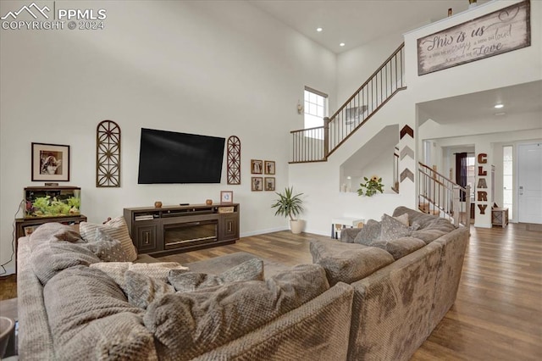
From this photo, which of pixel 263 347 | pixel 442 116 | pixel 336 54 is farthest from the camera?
pixel 336 54

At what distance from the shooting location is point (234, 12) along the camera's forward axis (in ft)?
20.2

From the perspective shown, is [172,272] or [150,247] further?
[150,247]

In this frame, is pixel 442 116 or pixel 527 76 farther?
pixel 442 116

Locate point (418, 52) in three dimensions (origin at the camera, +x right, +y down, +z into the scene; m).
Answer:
(2.73, -2.37, 5.16)

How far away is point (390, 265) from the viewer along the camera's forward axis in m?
1.69

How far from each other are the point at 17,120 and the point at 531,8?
7.26 m

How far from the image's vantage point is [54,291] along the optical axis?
1104mm

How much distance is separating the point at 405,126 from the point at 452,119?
2322 mm

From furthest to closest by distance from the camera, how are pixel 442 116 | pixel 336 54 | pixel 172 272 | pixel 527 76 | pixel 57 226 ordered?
1. pixel 336 54
2. pixel 442 116
3. pixel 527 76
4. pixel 57 226
5. pixel 172 272

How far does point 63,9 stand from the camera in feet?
13.3

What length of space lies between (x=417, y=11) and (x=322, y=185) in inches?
192

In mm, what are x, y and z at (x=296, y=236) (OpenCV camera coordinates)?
(590, 1268, 6371)

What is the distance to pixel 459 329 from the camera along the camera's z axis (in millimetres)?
2377

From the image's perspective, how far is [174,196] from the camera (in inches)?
205

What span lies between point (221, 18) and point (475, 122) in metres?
6.51

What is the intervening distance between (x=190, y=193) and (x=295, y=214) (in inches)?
106

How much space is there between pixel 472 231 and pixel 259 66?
6.48m

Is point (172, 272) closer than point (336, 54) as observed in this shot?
Yes

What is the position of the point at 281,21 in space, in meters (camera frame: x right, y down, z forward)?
(0.27, -4.09, 7.19)

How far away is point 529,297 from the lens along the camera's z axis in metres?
2.96

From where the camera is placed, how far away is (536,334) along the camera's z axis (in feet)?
7.48

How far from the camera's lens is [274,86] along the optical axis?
6.96 m
